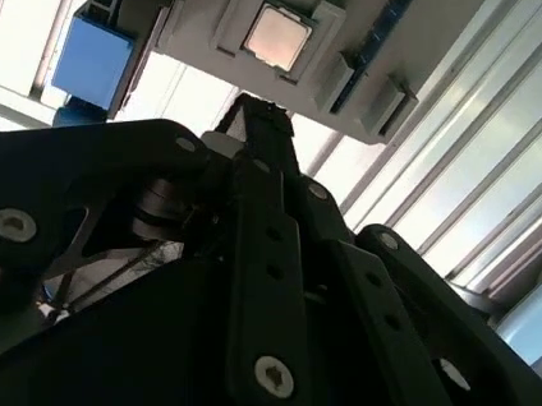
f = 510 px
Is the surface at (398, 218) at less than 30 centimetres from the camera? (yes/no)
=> No.
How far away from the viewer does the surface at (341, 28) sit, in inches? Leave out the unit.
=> 12.0
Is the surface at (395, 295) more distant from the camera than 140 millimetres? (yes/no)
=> No.
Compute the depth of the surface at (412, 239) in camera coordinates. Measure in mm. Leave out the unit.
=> 419
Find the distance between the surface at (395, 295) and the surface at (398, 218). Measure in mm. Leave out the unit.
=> 319
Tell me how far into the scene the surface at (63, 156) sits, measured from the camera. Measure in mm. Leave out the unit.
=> 87
